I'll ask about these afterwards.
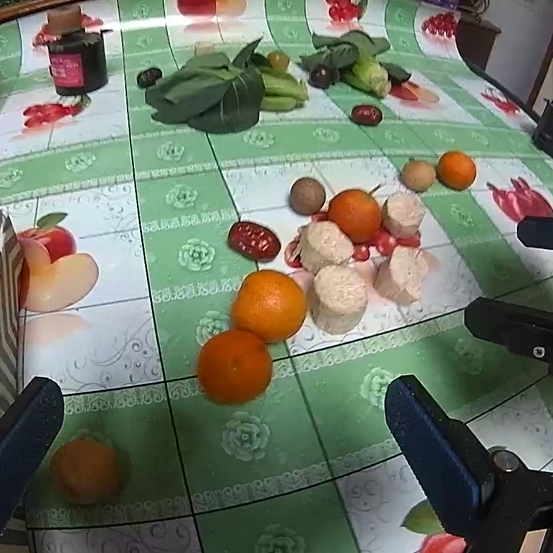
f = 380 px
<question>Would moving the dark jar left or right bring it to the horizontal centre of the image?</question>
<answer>right</answer>
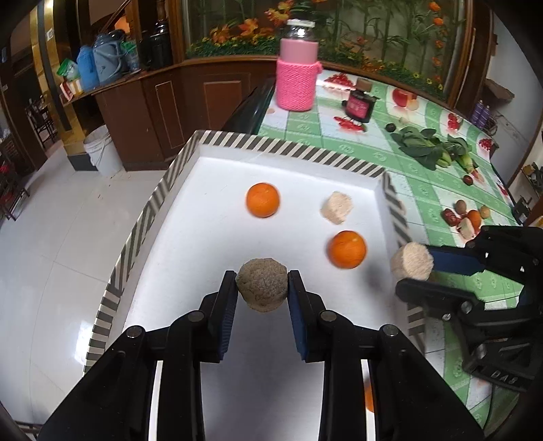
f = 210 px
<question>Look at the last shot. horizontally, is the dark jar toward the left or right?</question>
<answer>right</answer>
